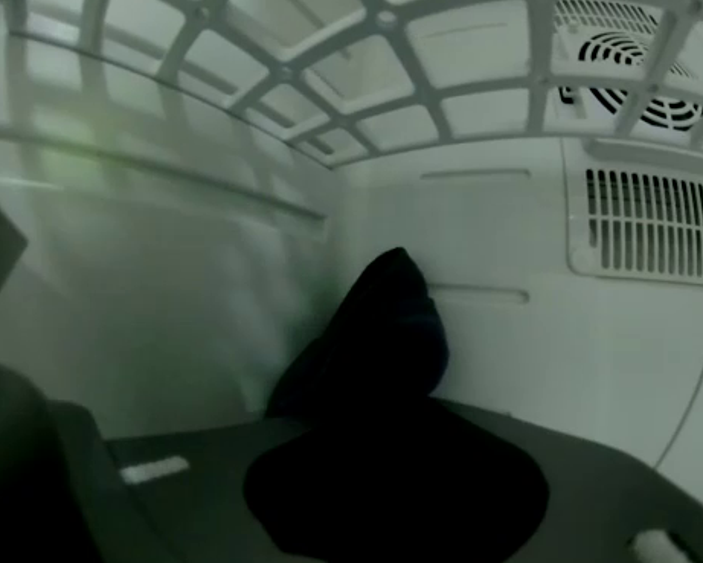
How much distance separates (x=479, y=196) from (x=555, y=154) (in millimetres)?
45

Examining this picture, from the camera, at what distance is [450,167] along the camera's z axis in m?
0.107

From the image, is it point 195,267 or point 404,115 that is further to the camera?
point 404,115

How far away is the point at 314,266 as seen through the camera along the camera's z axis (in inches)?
4.86

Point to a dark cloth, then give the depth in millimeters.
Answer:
(377, 359), 98 millimeters

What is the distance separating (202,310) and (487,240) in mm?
123

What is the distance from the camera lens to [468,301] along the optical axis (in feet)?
0.324

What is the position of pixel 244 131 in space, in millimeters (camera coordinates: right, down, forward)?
(-46, -61, 85)

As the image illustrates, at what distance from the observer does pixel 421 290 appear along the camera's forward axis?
104 mm

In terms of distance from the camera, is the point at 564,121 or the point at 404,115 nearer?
the point at 564,121

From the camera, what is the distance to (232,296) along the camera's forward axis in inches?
3.53

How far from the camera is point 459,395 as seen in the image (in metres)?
0.098

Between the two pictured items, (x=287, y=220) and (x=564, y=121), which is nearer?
(x=564, y=121)

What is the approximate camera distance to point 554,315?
75 mm

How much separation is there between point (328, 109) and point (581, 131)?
0.097 m

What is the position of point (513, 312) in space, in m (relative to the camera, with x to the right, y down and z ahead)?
(0.072, 0.014, 0.086)

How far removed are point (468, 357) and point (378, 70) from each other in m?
0.193

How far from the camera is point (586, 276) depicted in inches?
2.64
